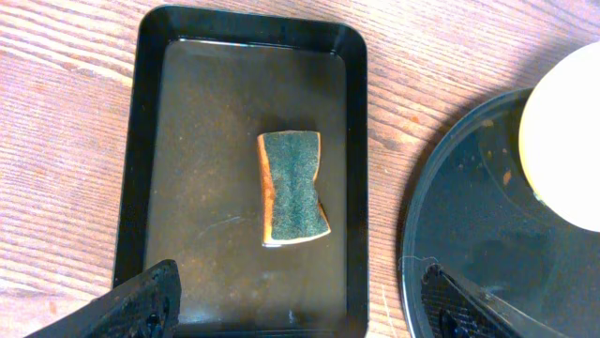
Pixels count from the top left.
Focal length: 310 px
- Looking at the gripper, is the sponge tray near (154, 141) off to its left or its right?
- left
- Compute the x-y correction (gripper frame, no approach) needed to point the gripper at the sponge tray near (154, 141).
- left: 128 mm and down: 22 mm
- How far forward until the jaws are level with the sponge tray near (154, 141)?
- about 176 mm
